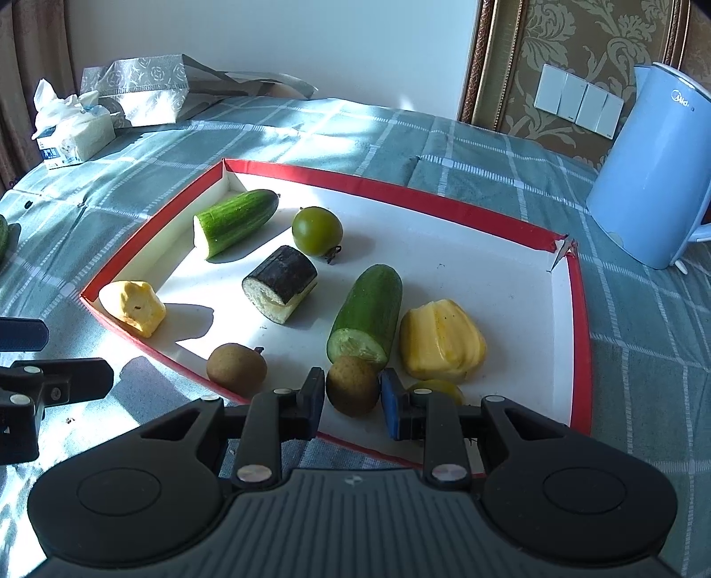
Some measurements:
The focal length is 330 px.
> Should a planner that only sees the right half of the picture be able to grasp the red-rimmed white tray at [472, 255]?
yes
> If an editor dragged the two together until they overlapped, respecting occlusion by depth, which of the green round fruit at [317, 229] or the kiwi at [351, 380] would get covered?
the green round fruit
